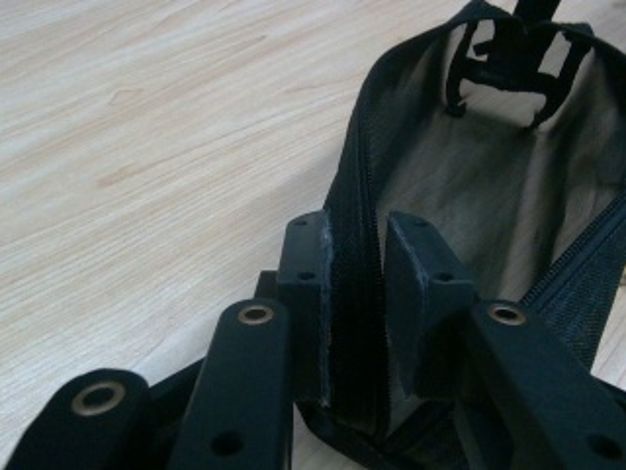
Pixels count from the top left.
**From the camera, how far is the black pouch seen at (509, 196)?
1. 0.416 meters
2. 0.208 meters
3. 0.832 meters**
2.

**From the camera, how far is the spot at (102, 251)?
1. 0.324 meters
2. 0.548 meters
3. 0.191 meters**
3.

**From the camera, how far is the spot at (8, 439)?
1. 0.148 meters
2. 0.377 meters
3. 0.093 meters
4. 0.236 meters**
1.

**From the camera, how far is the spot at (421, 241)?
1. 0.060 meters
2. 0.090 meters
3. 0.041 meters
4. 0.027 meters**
2.

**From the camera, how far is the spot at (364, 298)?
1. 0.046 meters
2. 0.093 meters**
2.

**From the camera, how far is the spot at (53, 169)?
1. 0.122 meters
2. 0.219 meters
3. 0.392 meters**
2.

